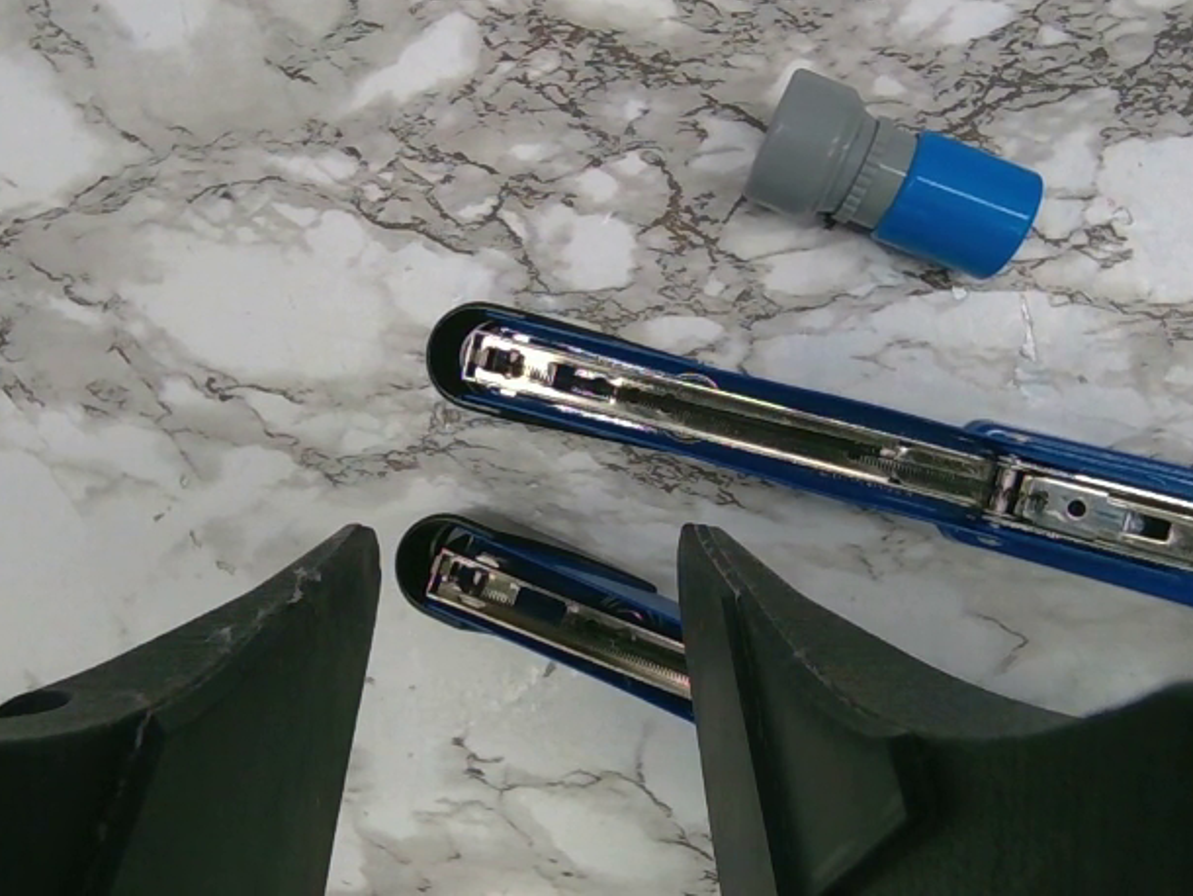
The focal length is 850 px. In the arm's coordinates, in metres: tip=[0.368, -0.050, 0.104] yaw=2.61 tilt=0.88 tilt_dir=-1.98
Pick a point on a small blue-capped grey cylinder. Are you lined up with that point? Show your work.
Small blue-capped grey cylinder: at (941, 200)
Spot straight below the gripper: (589, 503)
Gap right in the picture ≈ 0.086 m
Gap up in the picture ≈ 0.074 m
Picture right, in the arm's axes = (cos(yaw), sin(yaw)) = (cos(2.61), sin(2.61)) = (-0.862, 0.507)
Picture up, in the arm's axes = (-sin(yaw), cos(yaw)) = (-0.507, -0.862)
Move = gap right × picture right + gap up × picture up = 0.086 × (-0.862, 0.507) + 0.074 × (-0.507, -0.862) = (-0.112, -0.020) m
Goal = tip + move = (0.368, -0.050) + (-0.112, -0.020) = (0.256, -0.070) m
Length of the move = √((-0.112)² + (-0.020)²) = 0.114 m
Lined up (within 0.02 m)? 0.114 ≥ 0.02, so no
